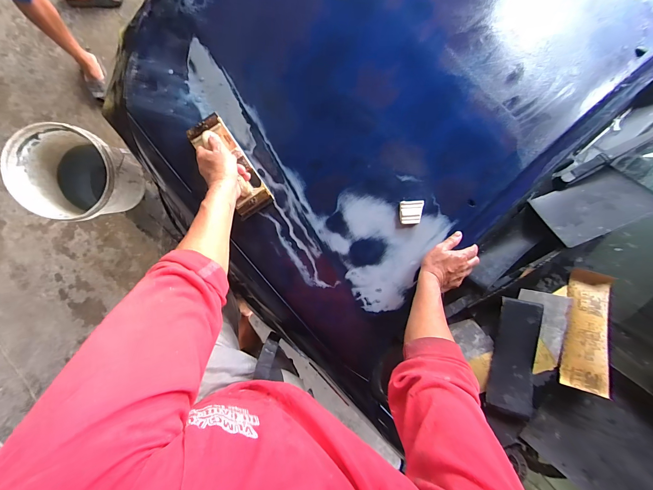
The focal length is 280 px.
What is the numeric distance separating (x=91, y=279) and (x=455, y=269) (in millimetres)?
2173

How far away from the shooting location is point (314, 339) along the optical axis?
705mm

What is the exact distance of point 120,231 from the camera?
1780mm

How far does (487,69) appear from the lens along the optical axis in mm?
645

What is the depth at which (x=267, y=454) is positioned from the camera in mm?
249

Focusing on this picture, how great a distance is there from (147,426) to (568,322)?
0.776 meters

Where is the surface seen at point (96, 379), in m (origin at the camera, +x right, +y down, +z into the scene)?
(-0.186, 0.108, 0.223)

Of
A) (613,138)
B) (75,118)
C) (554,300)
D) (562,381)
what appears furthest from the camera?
(75,118)

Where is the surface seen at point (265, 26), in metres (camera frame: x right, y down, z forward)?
(-0.133, -0.472, 0.597)

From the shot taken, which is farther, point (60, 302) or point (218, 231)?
point (60, 302)

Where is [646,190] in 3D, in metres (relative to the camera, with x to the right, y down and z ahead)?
(0.866, -0.148, 0.747)

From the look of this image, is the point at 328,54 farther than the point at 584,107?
No

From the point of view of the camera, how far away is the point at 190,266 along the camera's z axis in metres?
0.378

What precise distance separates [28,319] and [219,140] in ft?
7.221

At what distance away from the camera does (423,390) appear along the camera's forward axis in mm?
381

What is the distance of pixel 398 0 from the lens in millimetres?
608

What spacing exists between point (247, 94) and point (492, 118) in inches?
22.54

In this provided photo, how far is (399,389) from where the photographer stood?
1.329ft

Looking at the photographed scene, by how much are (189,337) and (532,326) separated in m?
0.679

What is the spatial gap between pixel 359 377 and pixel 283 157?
0.551 metres

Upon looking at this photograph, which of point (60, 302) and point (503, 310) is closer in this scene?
point (503, 310)

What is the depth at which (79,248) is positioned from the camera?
5.725ft

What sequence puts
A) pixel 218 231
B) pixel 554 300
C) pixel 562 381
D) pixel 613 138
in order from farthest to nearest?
pixel 613 138
pixel 554 300
pixel 562 381
pixel 218 231
